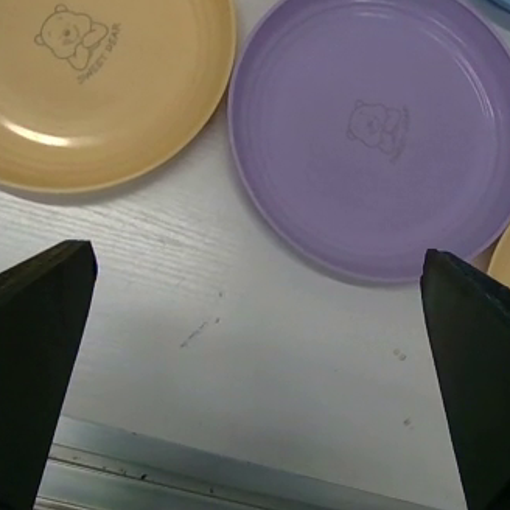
(1) Of right or left, which half of the picture contains the part of the purple plate at pixel 383,117?
Solution: right
(2) Sharing only one half of the picture, left or right, which half would mostly leave out the yellow-orange plate at pixel 58,24?
Solution: right
